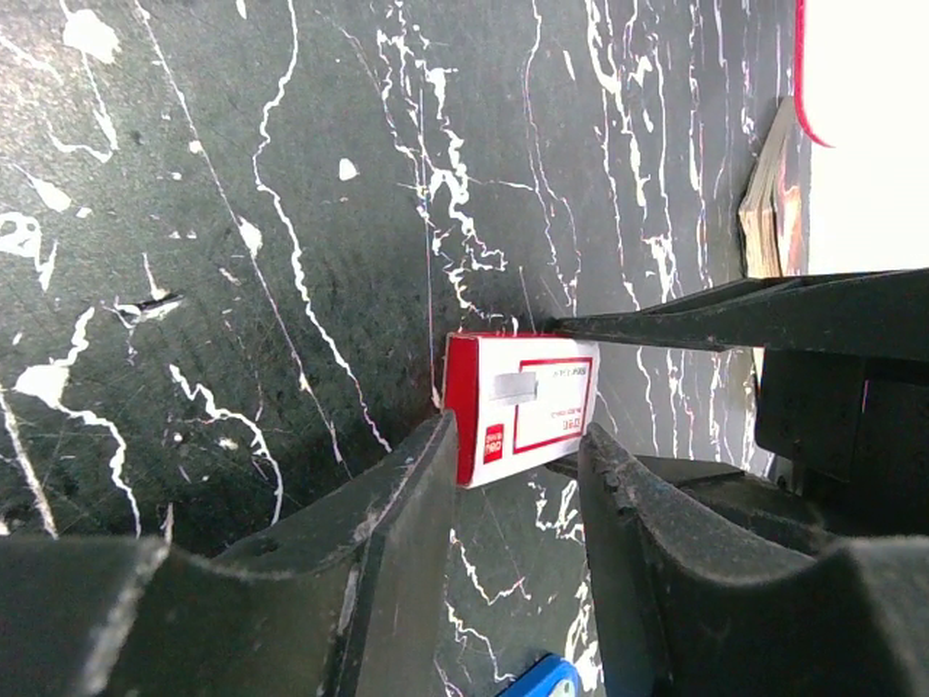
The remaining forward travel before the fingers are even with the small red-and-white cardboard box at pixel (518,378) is 2.5 cm.
